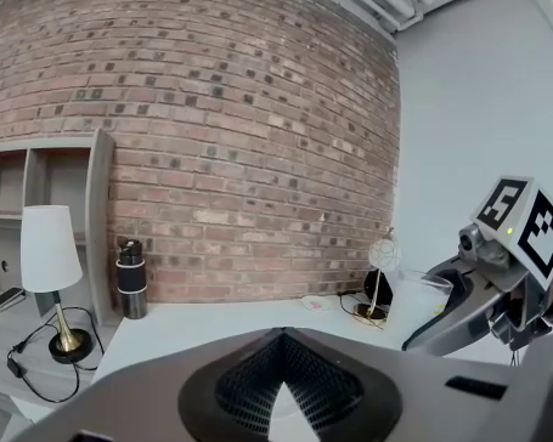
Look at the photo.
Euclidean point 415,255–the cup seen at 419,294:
983 mm
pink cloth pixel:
pink cloth not visible
